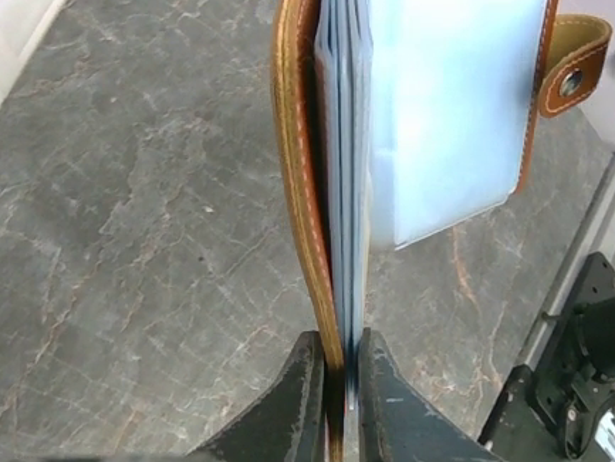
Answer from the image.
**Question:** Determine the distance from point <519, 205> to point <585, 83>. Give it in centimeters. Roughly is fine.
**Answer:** About 35 cm.

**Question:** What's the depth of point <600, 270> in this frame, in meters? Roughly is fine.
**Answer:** 0.54 m.

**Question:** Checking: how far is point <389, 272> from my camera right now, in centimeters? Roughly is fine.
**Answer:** I'd estimate 40 cm.

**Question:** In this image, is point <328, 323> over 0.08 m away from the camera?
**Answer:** Yes

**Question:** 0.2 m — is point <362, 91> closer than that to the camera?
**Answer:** Yes

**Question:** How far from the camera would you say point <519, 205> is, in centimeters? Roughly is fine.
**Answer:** Its depth is about 52 cm.

